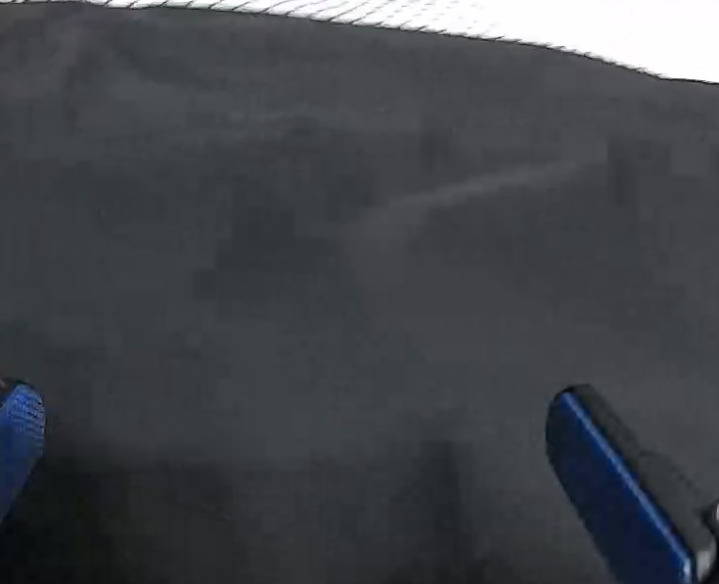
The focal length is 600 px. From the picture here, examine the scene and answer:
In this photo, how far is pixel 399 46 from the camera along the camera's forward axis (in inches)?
10.31

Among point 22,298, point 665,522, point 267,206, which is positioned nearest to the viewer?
point 665,522

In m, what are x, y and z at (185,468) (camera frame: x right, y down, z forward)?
(-0.043, 0.045, 0.144)

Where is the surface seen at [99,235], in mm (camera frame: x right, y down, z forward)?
(-77, -16, 168)

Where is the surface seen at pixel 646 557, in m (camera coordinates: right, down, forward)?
(0.044, 0.041, 0.079)

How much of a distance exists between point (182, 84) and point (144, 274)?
87mm

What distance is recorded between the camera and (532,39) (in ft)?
1.154

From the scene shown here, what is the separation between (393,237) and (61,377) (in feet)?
0.367

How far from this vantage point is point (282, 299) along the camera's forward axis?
0.578ft

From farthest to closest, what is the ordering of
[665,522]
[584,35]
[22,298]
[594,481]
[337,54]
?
[584,35], [337,54], [22,298], [594,481], [665,522]

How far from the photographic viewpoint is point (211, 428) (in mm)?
151

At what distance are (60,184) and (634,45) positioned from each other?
0.406m

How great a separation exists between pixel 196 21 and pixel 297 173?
96mm

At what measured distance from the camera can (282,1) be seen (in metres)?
0.294

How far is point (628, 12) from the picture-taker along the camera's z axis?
42.6 centimetres

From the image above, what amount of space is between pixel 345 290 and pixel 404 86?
0.108 meters

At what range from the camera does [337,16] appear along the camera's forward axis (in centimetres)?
30.2

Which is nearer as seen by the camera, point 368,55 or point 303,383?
point 303,383

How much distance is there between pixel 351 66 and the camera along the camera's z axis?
245 millimetres

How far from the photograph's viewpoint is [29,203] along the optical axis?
0.543 ft

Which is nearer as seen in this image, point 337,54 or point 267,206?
point 267,206

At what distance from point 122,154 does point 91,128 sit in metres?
0.017

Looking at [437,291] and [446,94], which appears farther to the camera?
[446,94]
